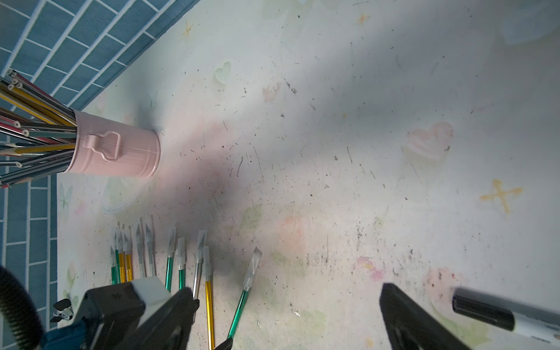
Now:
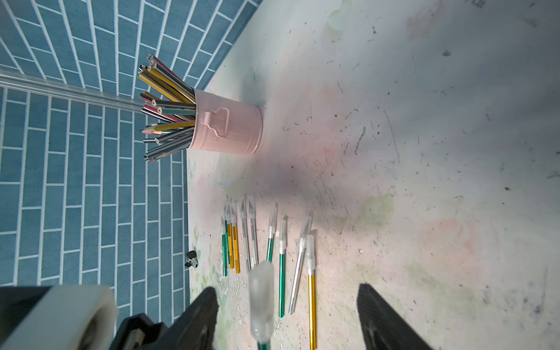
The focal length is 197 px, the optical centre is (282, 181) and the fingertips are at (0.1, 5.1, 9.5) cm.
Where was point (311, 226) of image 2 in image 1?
[207, 238]
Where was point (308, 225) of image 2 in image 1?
[204, 237]
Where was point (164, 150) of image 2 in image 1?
[28, 174]
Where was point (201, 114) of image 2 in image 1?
[84, 137]
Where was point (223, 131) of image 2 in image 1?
[113, 155]
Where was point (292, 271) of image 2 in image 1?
[191, 284]
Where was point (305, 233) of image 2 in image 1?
[202, 245]
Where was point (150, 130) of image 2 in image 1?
[11, 152]
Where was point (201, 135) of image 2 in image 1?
[84, 158]
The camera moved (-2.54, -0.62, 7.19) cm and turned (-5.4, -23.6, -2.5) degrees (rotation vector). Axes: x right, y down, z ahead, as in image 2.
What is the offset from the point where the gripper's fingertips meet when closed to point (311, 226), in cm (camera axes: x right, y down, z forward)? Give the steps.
In image 1: (207, 238)
Lens distortion: small
Corrected for the turn = (207, 238) rotated by (5.4, 23.6, 2.5) degrees = (290, 214)
Shift in x = 290 - 311 = -21 px
Pixels from centre = 290 - 282 = 8 px
Depth = (focal length × move right - pixels from centre × move ahead) / shift = (197 × (-2.54) - 8 × 7.19) / (-21) = (-500.38 - 57.52) / (-21) = -557.9 / (-21) = 26.6 cm
Right of the camera ≈ 4.0 cm
Down from the camera ≈ 5.7 cm
From the fingertips = (right, down, depth) - fingertips = (4.0, 5.7, 26.6) - (0.1, 5.1, 9.5) = (3.9, 0.6, 17.1) cm
If I closed now, would that point be between the fingertips? no
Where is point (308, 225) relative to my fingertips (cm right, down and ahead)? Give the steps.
In image 1: (204, 237)
Lens distortion: small
Corrected for the turn = (204, 237) rotated by (5.4, 23.6, 2.5) degrees = (288, 213)
Shift in x = 288 - 308 = -20 px
Pixels from centre = 288 - 282 = 6 px
Depth = (focal length × move right - pixels from centre × move ahead) / shift = (197 × (-2.54) - 6 × 7.19) / (-20) = (-500.38 - 43.14) / (-20) = -543.52 / (-20) = 27.2 cm
Right of the camera ≈ 3.6 cm
Down from the camera ≈ 5.6 cm
From the fingertips = (right, down, depth) - fingertips = (3.6, 5.6, 27.2) - (0.1, 5.1, 9.5) = (3.5, 0.5, 17.7) cm
If I closed now, would that point be between the fingertips? no
